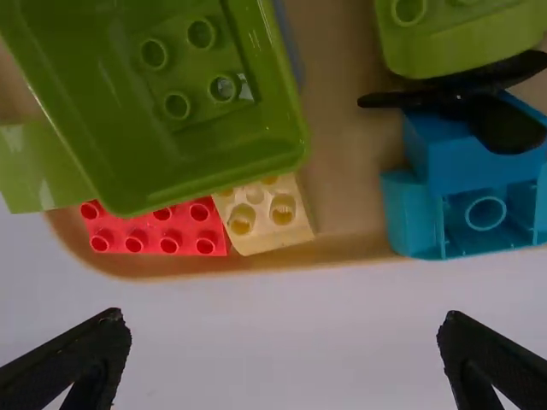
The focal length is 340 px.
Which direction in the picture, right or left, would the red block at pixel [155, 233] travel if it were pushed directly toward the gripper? right
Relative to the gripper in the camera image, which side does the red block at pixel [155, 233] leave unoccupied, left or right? right
